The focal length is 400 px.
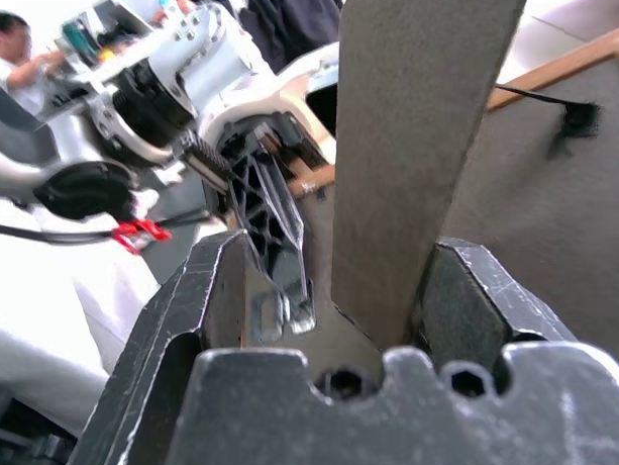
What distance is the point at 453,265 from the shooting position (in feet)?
0.270

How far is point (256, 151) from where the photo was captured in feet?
0.555

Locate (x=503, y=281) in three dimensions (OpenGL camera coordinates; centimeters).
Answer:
(3.5, -0.9, -7.3)

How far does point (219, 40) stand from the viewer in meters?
0.234

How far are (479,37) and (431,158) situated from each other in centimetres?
2.3

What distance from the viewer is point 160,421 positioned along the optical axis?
0.061 m

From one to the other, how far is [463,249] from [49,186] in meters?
0.268

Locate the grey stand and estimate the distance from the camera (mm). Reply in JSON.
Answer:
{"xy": [413, 144], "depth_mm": 85}

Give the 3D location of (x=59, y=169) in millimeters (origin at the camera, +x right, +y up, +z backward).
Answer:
(-164, 41, -255)

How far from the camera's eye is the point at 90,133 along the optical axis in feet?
0.882

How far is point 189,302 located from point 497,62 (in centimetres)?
6.7

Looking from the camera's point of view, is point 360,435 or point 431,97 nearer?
point 360,435

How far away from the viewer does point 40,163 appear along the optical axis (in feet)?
0.815

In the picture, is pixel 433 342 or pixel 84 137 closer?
pixel 433 342

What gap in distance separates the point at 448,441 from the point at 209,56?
0.792ft

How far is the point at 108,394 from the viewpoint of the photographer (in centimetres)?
6.0

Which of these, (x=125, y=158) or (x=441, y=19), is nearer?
(x=441, y=19)

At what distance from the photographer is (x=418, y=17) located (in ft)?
0.242
